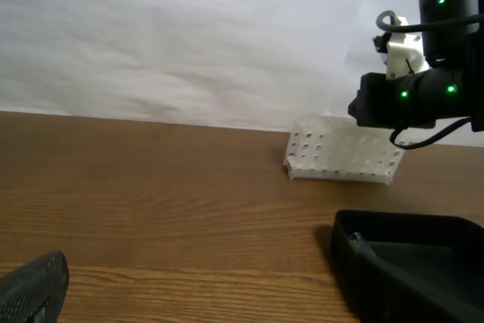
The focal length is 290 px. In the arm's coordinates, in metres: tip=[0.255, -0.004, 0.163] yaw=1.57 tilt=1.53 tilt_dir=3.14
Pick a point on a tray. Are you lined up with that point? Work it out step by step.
Tray: at (415, 260)
Spot straight below the gripper: below the picture
Gap right in the picture ~ 0.256 m
Gap up in the picture ~ 0.181 m
Picture right, in the arm's axes = (cos(yaw), sin(yaw)) = (cos(1.57), sin(1.57)) = (0.001, 1.000)
Picture up, in the arm's axes = (-sin(yaw), cos(yaw)) = (-1.000, 0.001)
Move = gap right * picture right + gap up * picture up = 0.256 * (0.001, 1.000) + 0.181 * (-1.000, 0.001) = (-0.181, 0.256) m
Goal = tip + move = (0.255, -0.004) + (-0.181, 0.256) = (0.074, 0.252) m
Length of the move = sqrt((-0.181)**2 + 0.256**2) = 0.314 m
Lined up (within 0.02 m)? 0.314 >= 0.02, so no
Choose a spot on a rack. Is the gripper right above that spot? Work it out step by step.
Rack: at (343, 157)
Spot straight below the gripper: below the picture
Gap right in the picture ~ 0.221 m
Gap up in the picture ~ 0.353 m
Picture right, in the arm's axes = (cos(yaw), sin(yaw)) = (cos(1.57), sin(1.57)) = (0.001, 1.000)
Picture up, in the arm's axes = (-sin(yaw), cos(yaw)) = (-1.000, 0.001)
Move = gap right * picture right + gap up * picture up = 0.221 * (0.001, 1.000) + 0.353 * (-1.000, 0.001) = (-0.353, 0.221) m
Goal = tip + move = (0.255, -0.004) + (-0.353, 0.221) = (-0.098, 0.217) m
Length of the move = sqrt((-0.353)**2 + 0.221**2) = 0.416 m
Lined up (within 0.02 m)? 0.416 >= 0.02, so no
